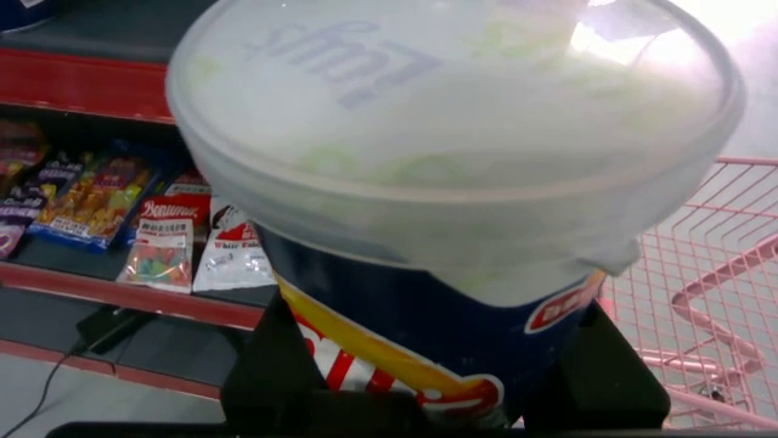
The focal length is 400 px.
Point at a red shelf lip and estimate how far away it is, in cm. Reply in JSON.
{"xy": [63, 83], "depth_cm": 29.6}
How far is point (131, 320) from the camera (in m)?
0.991
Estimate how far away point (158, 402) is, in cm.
97.3
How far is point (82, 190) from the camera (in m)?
0.723
